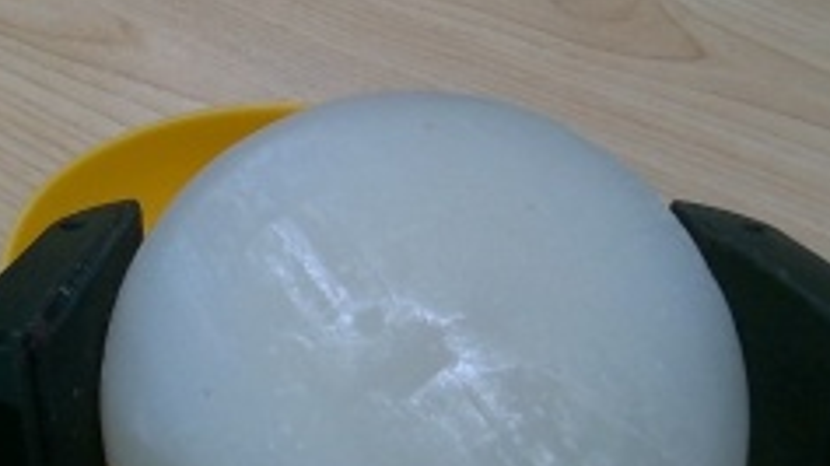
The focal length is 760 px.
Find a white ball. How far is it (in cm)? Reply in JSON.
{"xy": [425, 390], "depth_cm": 6.6}
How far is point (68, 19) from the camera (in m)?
0.20
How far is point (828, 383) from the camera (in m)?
0.07
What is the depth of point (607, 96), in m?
0.18
